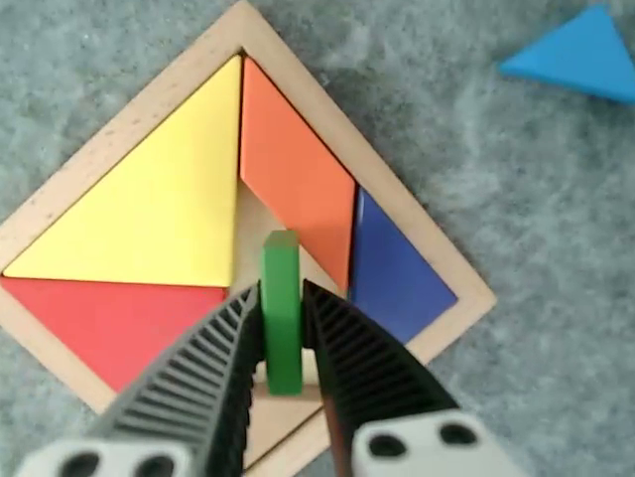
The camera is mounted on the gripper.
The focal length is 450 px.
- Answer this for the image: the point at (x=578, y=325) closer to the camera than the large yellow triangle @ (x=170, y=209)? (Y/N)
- N
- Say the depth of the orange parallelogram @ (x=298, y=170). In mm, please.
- 135 mm
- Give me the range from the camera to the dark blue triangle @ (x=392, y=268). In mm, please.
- 142 mm
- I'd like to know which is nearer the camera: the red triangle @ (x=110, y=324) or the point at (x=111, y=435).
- the point at (x=111, y=435)
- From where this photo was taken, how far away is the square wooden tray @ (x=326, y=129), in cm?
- 13.3 cm
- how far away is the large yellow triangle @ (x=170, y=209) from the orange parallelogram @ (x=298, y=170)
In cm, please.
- 4.0 cm
